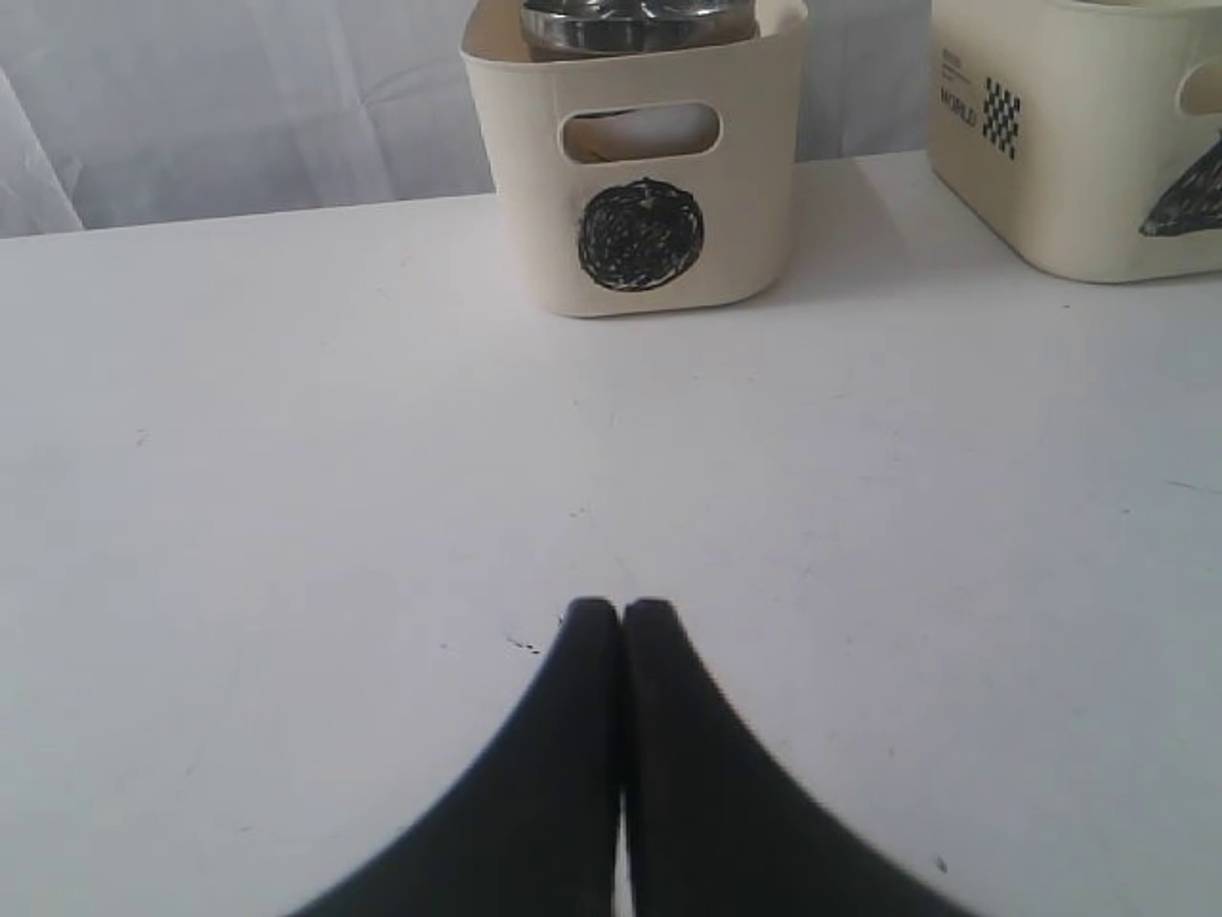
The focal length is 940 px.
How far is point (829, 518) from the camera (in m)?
0.374
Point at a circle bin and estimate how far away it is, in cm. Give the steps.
Pixel: (625, 224)
Opposite edges: (489, 158), (793, 158)
Apparent span = 793 − 489 = 304 px
Actual span ≈ 15.5 cm
Depth = focal length × actual span / apparent span = 940 × 15.5 / 304 = 47.9 cm
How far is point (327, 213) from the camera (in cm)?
70.9
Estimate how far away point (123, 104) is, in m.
0.743
